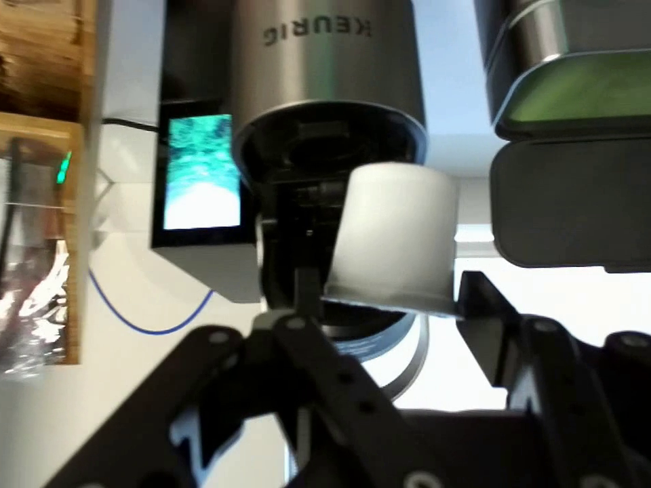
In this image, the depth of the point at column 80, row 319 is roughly 37.2 cm.
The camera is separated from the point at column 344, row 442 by 8.0 cm.
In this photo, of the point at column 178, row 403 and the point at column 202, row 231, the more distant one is the point at column 202, row 231.
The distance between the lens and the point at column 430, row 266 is 15.8 cm.
